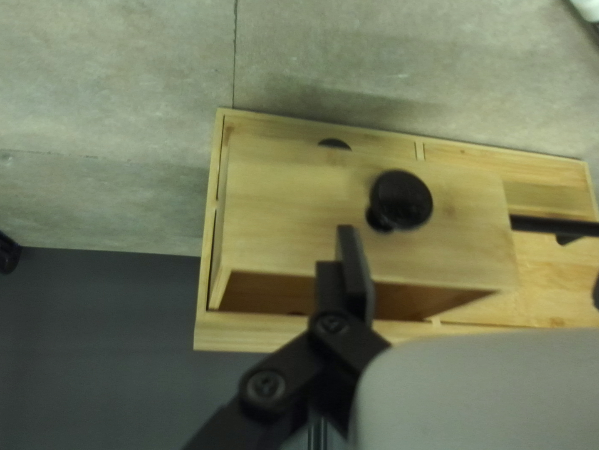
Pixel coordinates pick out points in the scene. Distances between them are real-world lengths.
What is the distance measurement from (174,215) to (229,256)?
0.369 metres

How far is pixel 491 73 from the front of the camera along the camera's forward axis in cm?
30.1

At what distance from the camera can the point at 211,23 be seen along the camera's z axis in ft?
0.864

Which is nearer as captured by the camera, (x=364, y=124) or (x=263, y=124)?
(x=263, y=124)

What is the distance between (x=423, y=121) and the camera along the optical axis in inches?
14.00

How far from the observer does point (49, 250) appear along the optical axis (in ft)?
2.285

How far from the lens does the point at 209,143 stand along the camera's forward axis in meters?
0.392

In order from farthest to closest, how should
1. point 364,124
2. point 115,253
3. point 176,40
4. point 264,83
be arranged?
point 115,253, point 364,124, point 264,83, point 176,40

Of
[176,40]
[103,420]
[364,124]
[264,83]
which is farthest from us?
[103,420]

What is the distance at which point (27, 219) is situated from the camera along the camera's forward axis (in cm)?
56.9

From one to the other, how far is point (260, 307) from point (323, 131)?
151 mm

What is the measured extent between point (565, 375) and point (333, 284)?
0.213 feet

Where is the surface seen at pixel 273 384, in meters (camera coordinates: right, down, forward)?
(-0.005, 0.034, 0.094)

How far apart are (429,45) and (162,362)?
23.27 inches

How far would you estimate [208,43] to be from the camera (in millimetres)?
277

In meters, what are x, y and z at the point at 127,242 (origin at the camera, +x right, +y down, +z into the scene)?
(-0.250, 0.025, 0.651)

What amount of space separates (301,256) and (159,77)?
0.593ft

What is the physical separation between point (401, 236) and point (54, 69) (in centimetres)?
25.7

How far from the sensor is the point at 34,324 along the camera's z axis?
667 mm

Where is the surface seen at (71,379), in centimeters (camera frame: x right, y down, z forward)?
(-33.5, 22.7, 65.4)

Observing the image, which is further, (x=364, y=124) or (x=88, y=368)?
(x=88, y=368)

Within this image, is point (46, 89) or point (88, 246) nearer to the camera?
point (46, 89)

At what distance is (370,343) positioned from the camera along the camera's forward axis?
0.098 m
